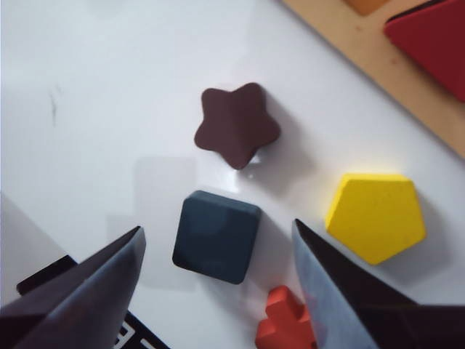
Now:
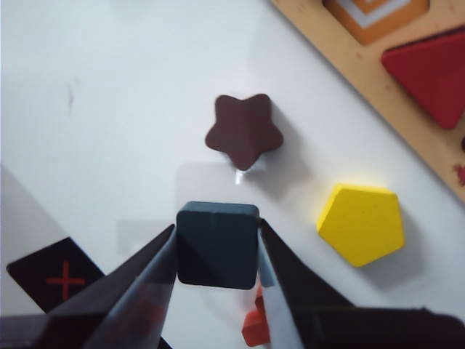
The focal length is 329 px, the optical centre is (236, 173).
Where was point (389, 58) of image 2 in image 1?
[393, 27]
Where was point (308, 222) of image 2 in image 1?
[315, 220]
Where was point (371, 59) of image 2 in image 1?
[372, 30]
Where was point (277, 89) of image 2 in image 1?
[271, 77]
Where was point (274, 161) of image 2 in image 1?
[272, 154]
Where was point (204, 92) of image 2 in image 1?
[189, 87]
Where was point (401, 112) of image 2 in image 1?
[411, 88]
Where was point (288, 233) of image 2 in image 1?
hidden
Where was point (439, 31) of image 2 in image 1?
out of view
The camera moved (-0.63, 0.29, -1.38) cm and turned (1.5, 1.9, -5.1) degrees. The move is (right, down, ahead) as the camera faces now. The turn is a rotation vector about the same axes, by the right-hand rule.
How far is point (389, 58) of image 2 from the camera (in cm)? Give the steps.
Same point in image 1: (393, 27)
Lens distortion: small
Without the rotation = (393, 27) rotated by (-1.5, -1.9, 5.1) degrees = (390, 53)
Disparity in y = 53 - 58 = -5 px, too small to triangulate
Depth by eye ~ 11.7 cm
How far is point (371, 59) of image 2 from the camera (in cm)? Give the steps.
Same point in image 1: (372, 30)
Lens distortion: small
Without the rotation = (372, 30) rotated by (-1.5, -1.9, 5.1) degrees = (370, 54)
Disparity in y = 54 - 59 = -5 px, too small to triangulate
Depth by eye ~ 12.5 cm
